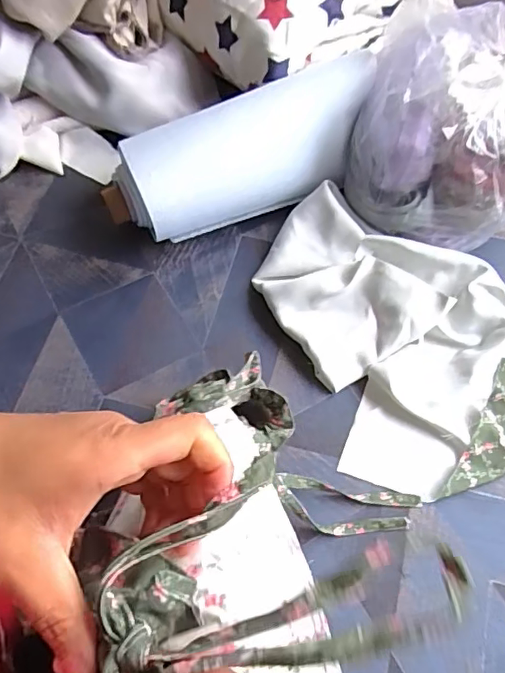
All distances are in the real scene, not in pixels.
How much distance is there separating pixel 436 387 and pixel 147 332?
1.153ft

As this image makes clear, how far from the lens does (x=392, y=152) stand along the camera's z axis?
2.006 feet

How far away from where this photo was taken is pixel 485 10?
66.2 cm

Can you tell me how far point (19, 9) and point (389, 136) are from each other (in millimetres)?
453

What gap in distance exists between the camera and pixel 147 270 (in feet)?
2.273

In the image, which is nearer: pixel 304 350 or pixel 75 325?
pixel 304 350

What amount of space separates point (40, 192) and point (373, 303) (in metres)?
0.464

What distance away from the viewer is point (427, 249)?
659mm

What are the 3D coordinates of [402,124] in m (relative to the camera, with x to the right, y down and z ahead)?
(0.170, -0.235, 0.614)

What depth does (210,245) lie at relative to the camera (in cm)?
71.0

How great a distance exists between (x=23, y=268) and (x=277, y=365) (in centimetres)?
33.6

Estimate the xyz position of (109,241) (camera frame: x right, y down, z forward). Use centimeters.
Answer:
(-18.0, -11.7, 71.1)

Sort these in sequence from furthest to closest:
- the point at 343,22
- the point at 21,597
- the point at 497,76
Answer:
the point at 343,22 > the point at 497,76 > the point at 21,597

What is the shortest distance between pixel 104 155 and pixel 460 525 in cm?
65.5

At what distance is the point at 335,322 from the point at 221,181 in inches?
8.38

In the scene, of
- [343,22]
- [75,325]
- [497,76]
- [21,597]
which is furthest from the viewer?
[343,22]

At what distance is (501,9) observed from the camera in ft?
2.152

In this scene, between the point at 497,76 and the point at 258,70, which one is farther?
the point at 258,70

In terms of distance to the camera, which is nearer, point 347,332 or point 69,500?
point 69,500

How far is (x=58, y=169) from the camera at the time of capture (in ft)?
2.509

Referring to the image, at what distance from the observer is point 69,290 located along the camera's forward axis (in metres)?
0.698

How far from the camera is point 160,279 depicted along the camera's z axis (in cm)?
68.7

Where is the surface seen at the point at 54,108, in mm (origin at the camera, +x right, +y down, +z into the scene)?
(-261, -301, 769)
